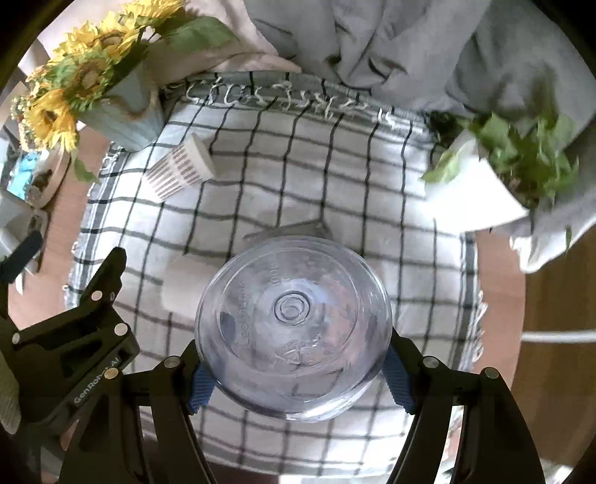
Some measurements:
Is a green plant visible?

Yes

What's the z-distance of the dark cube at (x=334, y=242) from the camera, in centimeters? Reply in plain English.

There isn't a dark cube in this view.

At which pixel can you see a checked cloth, and how far away, in centimeters?

(x=334, y=179), 31.5 centimetres

